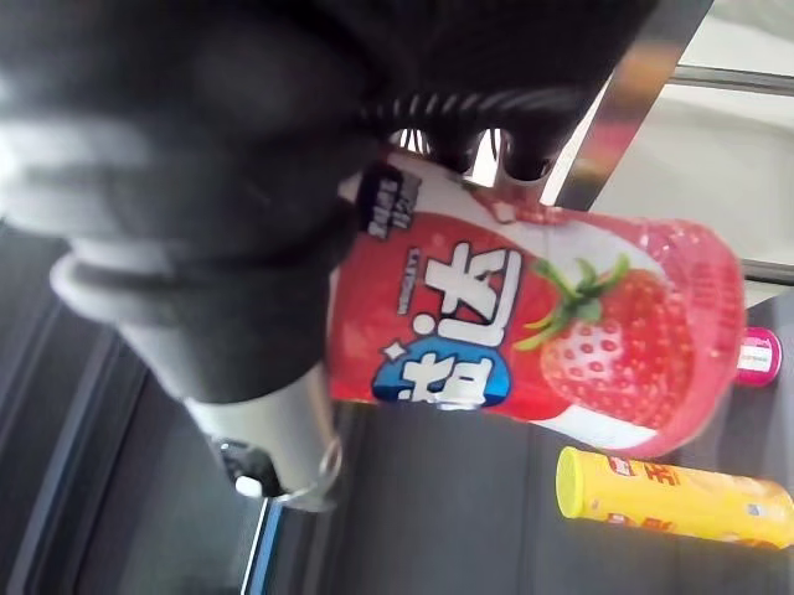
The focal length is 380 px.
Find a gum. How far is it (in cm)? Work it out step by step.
Pixel: (532, 334)
Edge pixels: (514, 419), (556, 208)
Span in pixels = √((556 − 514)² + (419 − 208)²) = 215 px
Physical span ≈ 5.3 cm
Depth = focal length × physical span ÷ span in pixels = 380 × 5.3 ÷ 215 = 9.4 cm
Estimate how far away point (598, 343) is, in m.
0.09
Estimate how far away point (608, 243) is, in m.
0.09
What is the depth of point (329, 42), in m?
0.05
